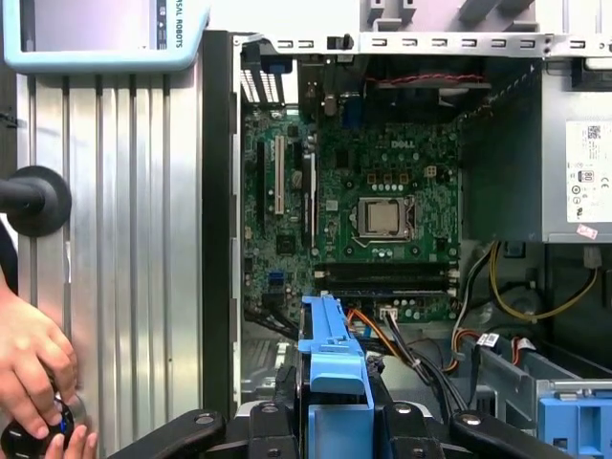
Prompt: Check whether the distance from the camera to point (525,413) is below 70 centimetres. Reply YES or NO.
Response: YES

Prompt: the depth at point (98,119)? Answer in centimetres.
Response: 44.5 centimetres

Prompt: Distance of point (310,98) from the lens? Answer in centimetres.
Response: 39.8 centimetres

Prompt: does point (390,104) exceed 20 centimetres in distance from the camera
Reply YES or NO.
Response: YES

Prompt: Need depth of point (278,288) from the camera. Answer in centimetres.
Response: 42.4 centimetres

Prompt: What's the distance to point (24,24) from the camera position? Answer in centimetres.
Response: 41.9 centimetres

